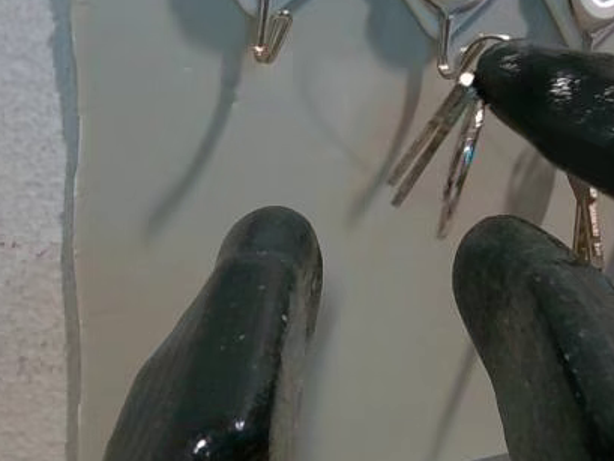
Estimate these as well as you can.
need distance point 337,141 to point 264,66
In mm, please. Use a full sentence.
The actual distance between point 337,141 and point 264,66 is close to 34 mm.
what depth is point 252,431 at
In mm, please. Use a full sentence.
The camera sees point 252,431 at a depth of 60 mm.
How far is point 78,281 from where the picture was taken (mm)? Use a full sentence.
The depth of point 78,281 is 185 mm.
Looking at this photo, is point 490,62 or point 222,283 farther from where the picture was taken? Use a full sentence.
Seen from the camera, of point 490,62 and point 222,283 the further one is point 490,62.
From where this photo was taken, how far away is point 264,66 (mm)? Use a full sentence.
Point 264,66 sits 181 mm from the camera.
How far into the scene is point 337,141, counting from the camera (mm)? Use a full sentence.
Point 337,141 has a depth from the camera of 196 mm.
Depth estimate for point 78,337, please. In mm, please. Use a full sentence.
The camera sees point 78,337 at a depth of 190 mm.
